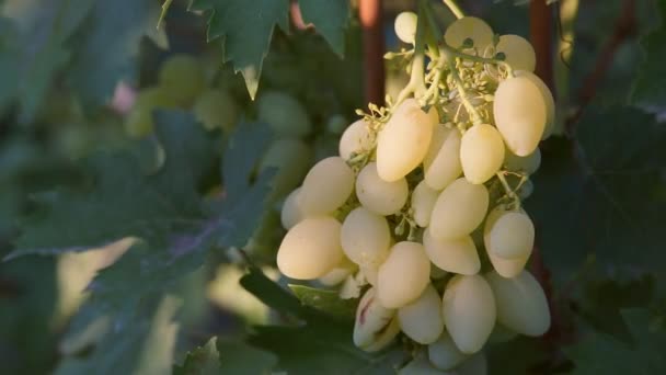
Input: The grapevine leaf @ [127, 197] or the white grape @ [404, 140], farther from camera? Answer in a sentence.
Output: Between the grapevine leaf @ [127, 197] and the white grape @ [404, 140], the object deeper in the scene is the grapevine leaf.
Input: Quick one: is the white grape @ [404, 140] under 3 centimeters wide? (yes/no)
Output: Yes.
